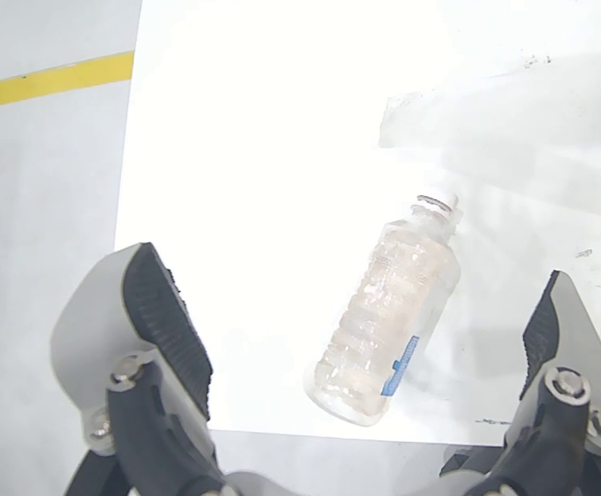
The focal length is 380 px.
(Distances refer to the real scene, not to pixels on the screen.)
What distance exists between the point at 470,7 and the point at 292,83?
18.0 cm

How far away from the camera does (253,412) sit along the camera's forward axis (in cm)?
33.8

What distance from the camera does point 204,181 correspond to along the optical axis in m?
0.389

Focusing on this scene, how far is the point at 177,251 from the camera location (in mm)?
386

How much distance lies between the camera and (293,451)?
86.7 centimetres

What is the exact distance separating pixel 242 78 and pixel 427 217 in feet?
0.801

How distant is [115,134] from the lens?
1221mm

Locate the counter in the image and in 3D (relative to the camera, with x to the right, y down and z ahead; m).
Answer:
(306,32), at (0.006, -0.213, 0.379)

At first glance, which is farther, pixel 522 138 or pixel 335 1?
pixel 335 1

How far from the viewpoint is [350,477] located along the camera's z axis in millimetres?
817

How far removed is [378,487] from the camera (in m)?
0.794

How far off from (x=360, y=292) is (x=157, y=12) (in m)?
0.397

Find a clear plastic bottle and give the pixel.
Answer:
(403, 279)

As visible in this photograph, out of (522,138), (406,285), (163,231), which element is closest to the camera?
(406,285)

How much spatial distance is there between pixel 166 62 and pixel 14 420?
124.1 cm

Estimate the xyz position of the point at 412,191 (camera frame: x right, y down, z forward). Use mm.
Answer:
(97, -49, 322)

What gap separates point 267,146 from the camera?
14.67 inches

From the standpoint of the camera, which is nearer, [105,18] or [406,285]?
[406,285]

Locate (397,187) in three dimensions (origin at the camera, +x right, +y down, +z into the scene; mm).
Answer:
(84, -53, 326)
